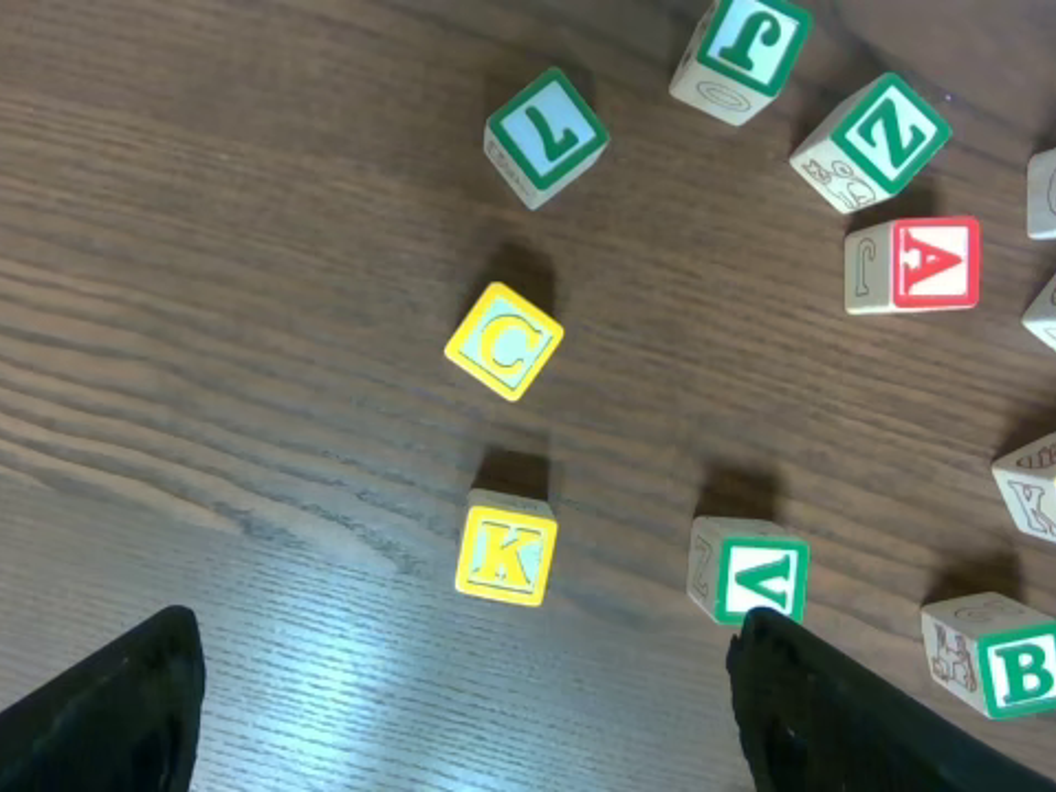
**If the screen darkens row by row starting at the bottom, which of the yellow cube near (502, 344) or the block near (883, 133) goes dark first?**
the yellow cube

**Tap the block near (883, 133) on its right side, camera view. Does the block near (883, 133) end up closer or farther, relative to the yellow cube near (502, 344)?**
closer

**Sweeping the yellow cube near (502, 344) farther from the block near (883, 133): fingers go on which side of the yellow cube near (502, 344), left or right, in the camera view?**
right

